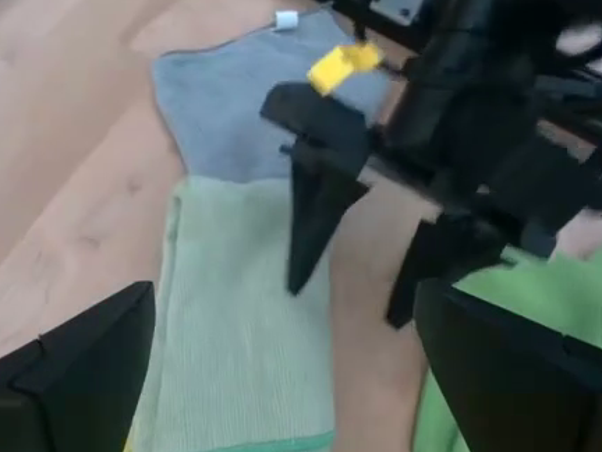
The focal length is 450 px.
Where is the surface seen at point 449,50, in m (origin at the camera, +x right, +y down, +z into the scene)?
(0.069, -0.083, 0.222)

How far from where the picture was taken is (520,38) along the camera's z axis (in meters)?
0.22

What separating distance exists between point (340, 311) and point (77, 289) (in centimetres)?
17.9

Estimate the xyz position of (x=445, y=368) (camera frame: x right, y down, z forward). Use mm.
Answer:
(30, 30, 99)

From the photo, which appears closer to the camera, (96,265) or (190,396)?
(190,396)

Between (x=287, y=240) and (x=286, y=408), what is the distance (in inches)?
4.05

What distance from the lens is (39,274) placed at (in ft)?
0.90

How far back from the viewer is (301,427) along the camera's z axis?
25.8 centimetres

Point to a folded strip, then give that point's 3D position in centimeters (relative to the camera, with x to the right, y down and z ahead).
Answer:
(243, 335), at (-3.5, 6.6, 27.0)

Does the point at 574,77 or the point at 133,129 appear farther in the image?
the point at 574,77

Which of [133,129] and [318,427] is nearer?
[318,427]

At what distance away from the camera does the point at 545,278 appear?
357 millimetres

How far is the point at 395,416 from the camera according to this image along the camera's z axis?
12.01 inches

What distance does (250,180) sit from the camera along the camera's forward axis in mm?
336

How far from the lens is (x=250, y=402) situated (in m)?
0.26

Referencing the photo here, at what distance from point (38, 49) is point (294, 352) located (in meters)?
0.31

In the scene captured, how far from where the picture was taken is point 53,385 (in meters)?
0.06

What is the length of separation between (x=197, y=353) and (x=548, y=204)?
0.19m
